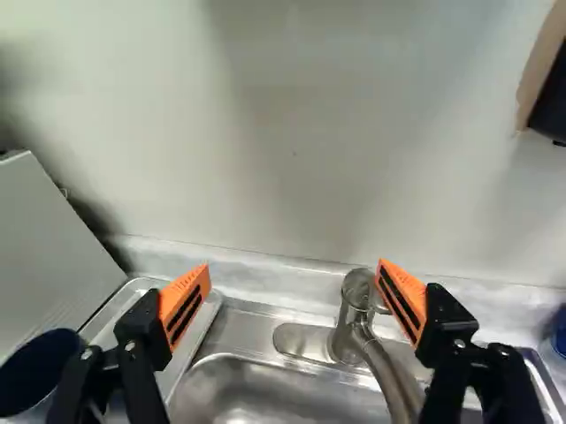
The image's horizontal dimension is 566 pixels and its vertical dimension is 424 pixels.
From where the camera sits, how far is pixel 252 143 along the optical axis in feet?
0.947

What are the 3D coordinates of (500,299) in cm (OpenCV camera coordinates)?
(33.3, 12.8, 32.9)

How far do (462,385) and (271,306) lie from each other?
0.379 m

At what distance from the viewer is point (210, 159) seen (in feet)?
1.040

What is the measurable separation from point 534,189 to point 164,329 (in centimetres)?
40.0

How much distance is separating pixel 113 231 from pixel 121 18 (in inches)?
16.73

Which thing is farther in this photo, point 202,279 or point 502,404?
point 202,279

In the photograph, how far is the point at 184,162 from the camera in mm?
331

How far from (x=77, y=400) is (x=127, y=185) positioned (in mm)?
401

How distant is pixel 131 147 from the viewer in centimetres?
33.5

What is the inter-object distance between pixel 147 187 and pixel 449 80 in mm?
458

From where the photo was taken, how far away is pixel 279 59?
226 mm

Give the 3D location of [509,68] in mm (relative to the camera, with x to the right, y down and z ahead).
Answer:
(205, -142, 189)

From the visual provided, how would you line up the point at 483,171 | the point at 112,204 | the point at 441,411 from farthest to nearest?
the point at 112,204 > the point at 483,171 > the point at 441,411

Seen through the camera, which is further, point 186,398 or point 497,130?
point 186,398

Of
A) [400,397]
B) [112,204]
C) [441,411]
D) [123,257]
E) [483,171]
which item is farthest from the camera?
[123,257]

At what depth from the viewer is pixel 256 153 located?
29.5 cm

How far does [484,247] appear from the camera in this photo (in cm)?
31.0

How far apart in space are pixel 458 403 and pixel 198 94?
34.6 centimetres

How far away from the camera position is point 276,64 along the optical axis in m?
0.229

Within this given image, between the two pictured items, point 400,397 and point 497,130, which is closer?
point 400,397

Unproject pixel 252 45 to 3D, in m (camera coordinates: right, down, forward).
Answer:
(-0.041, -0.185, 0.223)

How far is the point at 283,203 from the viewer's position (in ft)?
1.106
